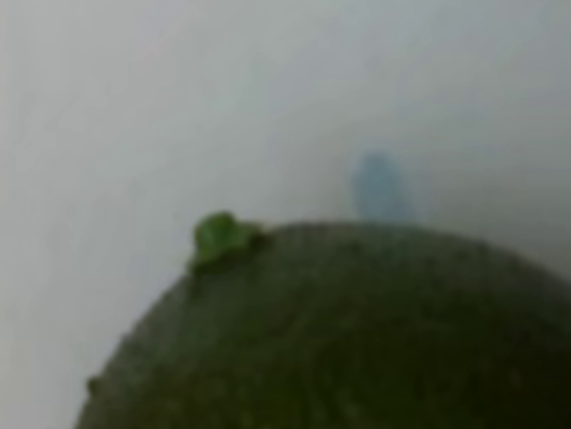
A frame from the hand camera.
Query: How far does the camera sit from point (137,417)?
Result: 0.099 m or so.
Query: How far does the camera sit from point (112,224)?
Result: 0.144 m or so.
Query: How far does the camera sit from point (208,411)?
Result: 0.094 m or so.
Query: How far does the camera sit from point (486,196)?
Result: 0.137 m or so.
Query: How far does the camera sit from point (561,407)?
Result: 0.092 m or so.
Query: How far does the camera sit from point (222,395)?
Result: 0.094 m or so.
